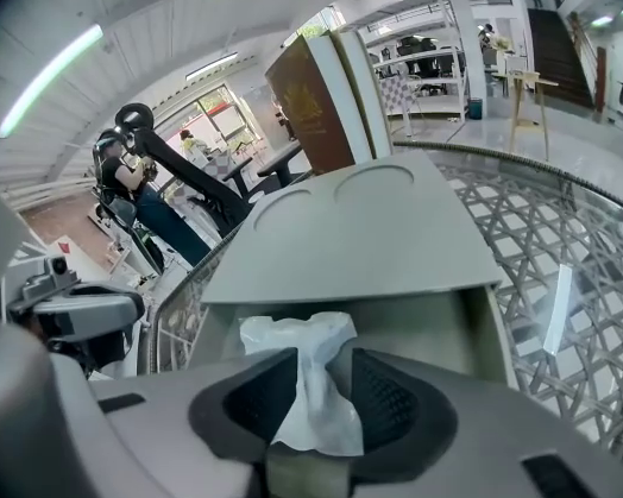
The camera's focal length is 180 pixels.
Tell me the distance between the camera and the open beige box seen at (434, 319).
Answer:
107 mm
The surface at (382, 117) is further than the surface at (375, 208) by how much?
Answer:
100 mm
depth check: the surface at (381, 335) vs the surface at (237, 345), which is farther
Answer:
the surface at (237, 345)
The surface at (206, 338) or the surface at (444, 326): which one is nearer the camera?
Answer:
the surface at (444, 326)
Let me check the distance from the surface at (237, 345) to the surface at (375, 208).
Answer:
188 mm
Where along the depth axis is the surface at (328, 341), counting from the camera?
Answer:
101 mm
